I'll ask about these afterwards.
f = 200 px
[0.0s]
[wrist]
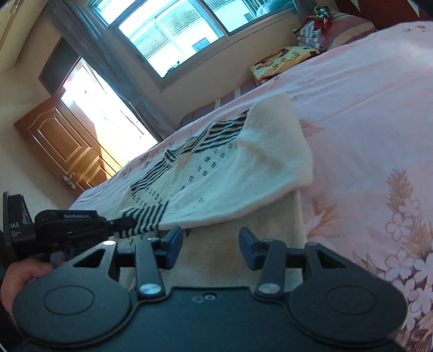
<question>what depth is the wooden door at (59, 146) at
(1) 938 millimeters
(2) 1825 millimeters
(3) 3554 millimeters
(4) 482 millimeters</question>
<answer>(2)</answer>
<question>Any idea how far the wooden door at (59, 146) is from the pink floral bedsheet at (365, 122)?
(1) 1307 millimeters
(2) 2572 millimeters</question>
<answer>(2)</answer>
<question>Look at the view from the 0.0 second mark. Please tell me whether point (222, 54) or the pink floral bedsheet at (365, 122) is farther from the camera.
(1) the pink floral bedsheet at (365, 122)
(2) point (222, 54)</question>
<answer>(2)</answer>
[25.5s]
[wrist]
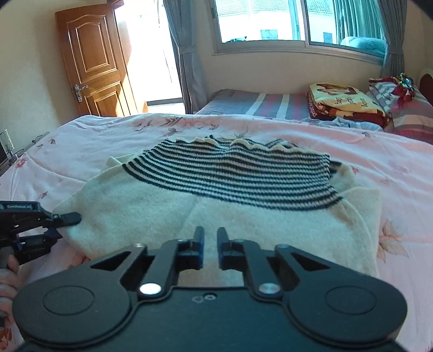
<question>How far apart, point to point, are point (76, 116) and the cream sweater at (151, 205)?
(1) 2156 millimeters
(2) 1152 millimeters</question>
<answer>(1)</answer>
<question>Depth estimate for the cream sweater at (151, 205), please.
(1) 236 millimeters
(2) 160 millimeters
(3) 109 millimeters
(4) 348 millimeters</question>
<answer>(1)</answer>
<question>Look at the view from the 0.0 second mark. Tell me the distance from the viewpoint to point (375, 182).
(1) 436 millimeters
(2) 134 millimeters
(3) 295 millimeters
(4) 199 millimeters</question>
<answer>(2)</answer>
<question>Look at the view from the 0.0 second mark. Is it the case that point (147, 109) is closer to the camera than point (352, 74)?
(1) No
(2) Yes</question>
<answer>(1)</answer>
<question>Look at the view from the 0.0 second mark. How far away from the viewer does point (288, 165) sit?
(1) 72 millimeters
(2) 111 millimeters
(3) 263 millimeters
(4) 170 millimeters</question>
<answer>(4)</answer>
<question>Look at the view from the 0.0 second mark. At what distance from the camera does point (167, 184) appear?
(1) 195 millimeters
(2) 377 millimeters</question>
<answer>(2)</answer>
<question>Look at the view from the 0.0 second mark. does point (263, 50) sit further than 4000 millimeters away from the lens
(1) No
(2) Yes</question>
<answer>(1)</answer>
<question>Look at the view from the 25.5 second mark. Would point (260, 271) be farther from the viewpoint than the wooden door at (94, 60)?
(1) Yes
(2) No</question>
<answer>(2)</answer>
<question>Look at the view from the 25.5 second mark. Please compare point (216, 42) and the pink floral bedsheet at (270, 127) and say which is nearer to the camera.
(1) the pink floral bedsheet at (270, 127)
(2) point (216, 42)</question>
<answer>(1)</answer>
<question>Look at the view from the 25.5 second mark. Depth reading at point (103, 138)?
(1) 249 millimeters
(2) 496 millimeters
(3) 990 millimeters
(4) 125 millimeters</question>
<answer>(2)</answer>
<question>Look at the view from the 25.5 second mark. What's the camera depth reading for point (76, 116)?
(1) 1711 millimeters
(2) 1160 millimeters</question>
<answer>(1)</answer>
